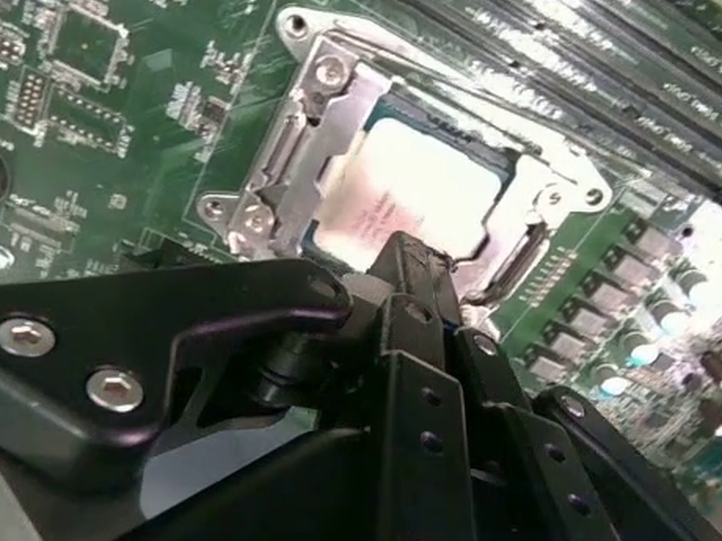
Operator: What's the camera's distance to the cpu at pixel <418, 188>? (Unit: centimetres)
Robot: 17
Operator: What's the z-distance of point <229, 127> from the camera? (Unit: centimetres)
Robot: 17
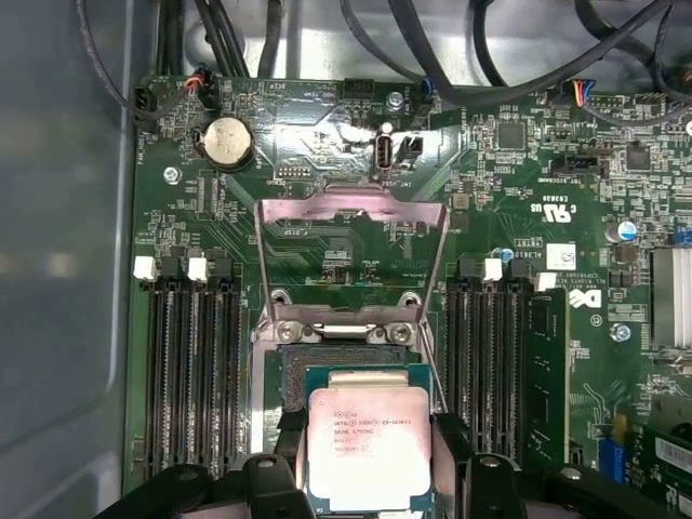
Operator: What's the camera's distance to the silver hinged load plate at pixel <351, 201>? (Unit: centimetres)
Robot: 18
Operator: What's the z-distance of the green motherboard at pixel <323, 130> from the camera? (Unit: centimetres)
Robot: 19
